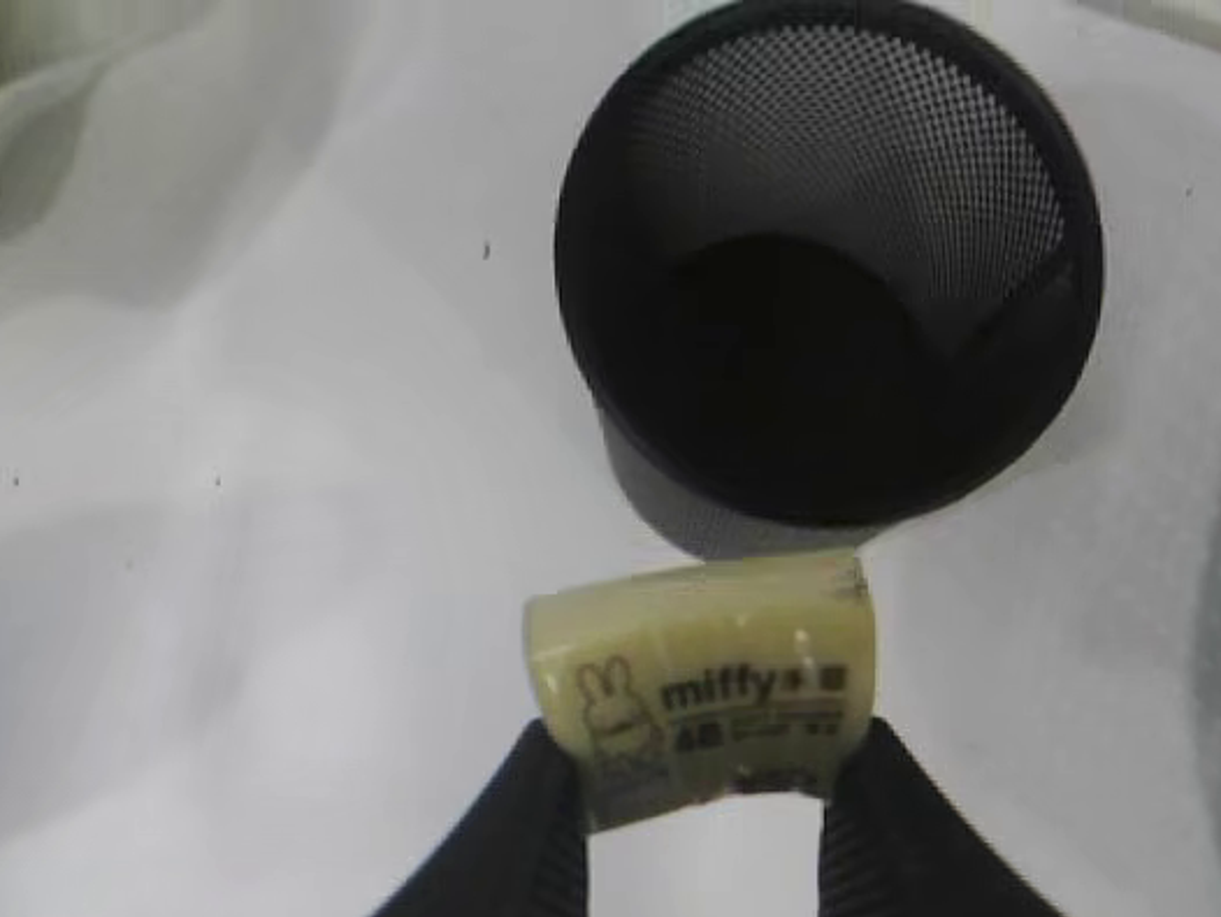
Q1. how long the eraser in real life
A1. Around 3.1 cm long.

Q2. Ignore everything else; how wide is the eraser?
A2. Around 2.2 cm, I'd say.

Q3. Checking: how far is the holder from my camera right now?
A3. That's 27.0 cm.

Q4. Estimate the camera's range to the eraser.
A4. Close to 10.3 cm.

